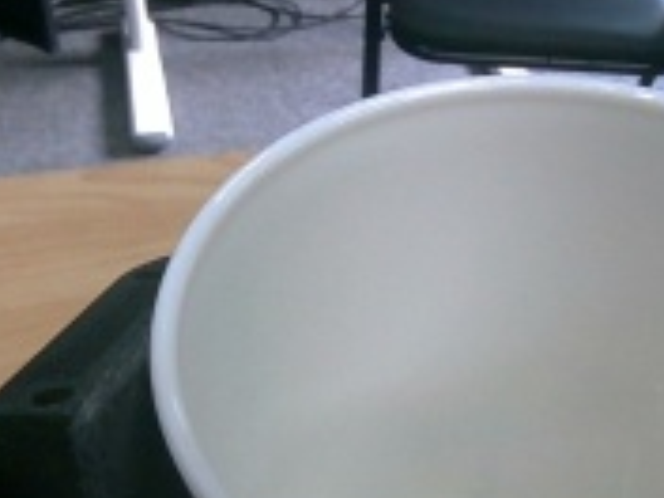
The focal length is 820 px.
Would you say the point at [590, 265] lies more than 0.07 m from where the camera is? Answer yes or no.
yes
